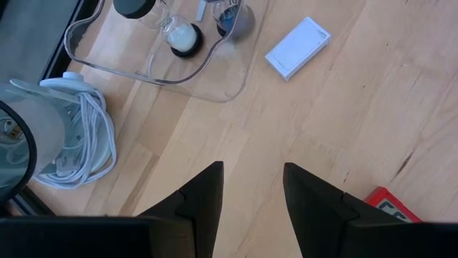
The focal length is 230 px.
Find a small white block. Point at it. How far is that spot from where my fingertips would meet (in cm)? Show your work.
Where the fingertips would meet: pixel (252, 172), depth ~ 11.0 cm
Small white block: pixel (308, 39), depth ~ 24.2 cm
Forward = object depth - fingertip depth = 24.2 - 11.0 = 13.2 cm
Right of the fingertips ~ 7.1 cm
Down from the fingertips ~ -11.6 cm
Straight-line distance = sqrt(forward**2 + right**2 + down**2) = sqrt(13.2**2 + 7.1**2 + (-11.6)**2) = 19.0 cm
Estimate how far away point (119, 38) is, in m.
0.352
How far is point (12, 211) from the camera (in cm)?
37.0
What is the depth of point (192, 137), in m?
0.289
